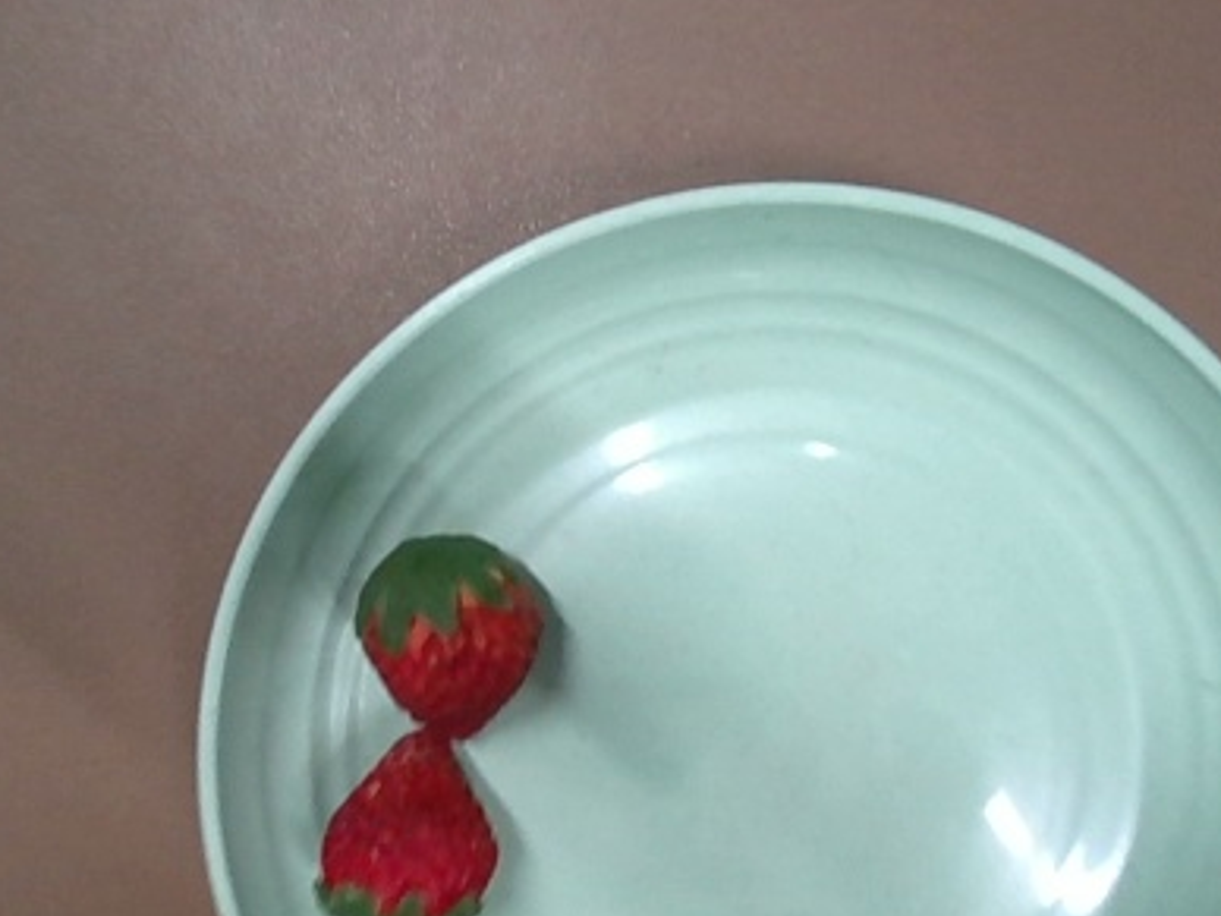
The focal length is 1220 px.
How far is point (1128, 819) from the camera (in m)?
0.224
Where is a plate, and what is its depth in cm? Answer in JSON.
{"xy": [951, 703], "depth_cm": 22.4}
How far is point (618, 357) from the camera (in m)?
0.215
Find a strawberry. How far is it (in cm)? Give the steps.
Pixel: (407, 848)
Opposite edges: (342, 807), (494, 865)
Size in the image = √((494 − 342)² + (865 − 807)²) = 163 px
Real size ≈ 2.9 cm
Distance = focal length × real size ÷ size in the image = 1220 × 2.9 ÷ 163 = 21.7 cm
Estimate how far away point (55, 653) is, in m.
0.238
